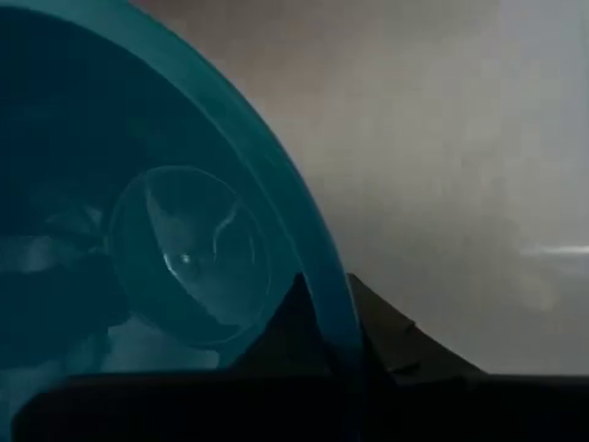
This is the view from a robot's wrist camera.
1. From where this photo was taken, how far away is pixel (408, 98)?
154 mm.
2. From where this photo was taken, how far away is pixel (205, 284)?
148 mm.
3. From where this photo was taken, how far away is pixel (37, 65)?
112 mm.
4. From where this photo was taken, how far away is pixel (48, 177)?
143 mm.
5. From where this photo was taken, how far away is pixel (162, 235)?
149 mm.
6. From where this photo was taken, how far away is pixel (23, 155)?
137 mm.
